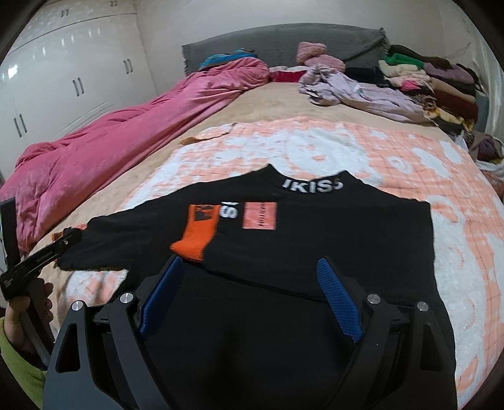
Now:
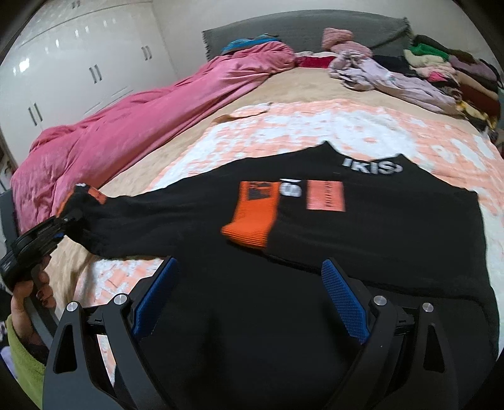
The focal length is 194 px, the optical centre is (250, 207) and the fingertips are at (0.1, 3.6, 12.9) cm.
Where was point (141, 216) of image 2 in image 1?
[112, 233]
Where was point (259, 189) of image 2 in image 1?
[203, 211]
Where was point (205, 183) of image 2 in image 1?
[163, 205]
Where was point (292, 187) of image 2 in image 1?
[230, 209]
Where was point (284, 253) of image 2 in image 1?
[219, 266]
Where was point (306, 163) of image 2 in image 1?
[249, 186]
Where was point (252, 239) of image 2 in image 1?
[193, 254]
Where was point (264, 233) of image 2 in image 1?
[201, 249]
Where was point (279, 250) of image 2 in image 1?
[215, 263]
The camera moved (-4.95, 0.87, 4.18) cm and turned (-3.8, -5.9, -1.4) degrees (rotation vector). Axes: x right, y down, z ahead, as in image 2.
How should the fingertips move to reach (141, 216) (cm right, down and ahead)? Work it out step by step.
Match in image 1: (112, 233)
Lens distortion: too large to triangulate
Estimated depth ≈ 27.5 cm
Right of the camera ≈ -17.6 cm
Down from the camera ≈ 1.4 cm
Offset = (right, down, depth) − fingertips = (-17.6, 1.4, 27.5) − (0.1, 3.6, 12.9) = (-17.7, -2.2, 14.6) cm
Between the fingers? no
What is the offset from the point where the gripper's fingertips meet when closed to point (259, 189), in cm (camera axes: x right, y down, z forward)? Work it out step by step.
Match in image 1: (203, 211)
Lens distortion: small
Corrected for the turn = (203, 211) rotated by (3.8, 5.9, 1.4) degrees = (224, 197)
Parallax in x = 224 − 259 = -35 px
Pixels from centre = 224 − 250 = -26 px
Depth = (focal length × move right − pixels from centre × move ahead) / parallax = (194 × (-4.95) − (-26) × 4.18) / (-35) = (-960.3 − (-108.68)) / (-35) = -851.62 / (-35) = 24.3 cm
Right of the camera = (x − centre x) × depth / focal length = (259 − 250) × 24.3 / 194 = 1.1 cm
Down from the camera = (y − centre y) × depth / focal length = (189 − 207) × 24.3 / 194 = -2.3 cm
Offset = (right, down, depth) − fingertips = (1.1, -2.3, 24.3) − (0.1, 3.6, 12.9) = (1.0, -5.9, 11.4) cm
Between the fingers? no
